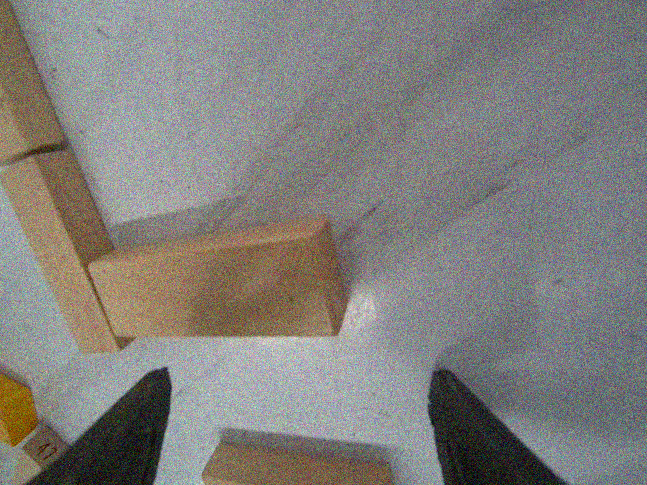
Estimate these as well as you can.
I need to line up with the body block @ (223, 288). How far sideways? Left by 2.4cm
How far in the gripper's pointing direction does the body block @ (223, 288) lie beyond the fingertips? 1.1cm
